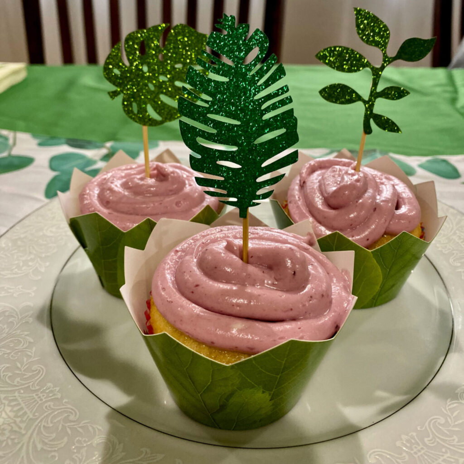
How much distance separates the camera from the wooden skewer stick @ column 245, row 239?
Roughly 0.260 metres.
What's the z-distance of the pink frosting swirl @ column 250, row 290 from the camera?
Roughly 0.253 metres.
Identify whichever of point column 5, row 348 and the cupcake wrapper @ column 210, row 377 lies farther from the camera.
Point column 5, row 348.
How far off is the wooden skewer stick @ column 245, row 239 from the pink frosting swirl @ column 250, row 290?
Roughly 0.018 metres.
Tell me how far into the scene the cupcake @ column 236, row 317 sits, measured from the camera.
Roughly 0.250 metres.
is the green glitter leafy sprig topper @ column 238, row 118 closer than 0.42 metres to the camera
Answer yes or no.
Yes.
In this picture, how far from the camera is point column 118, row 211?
Roughly 0.321 metres.
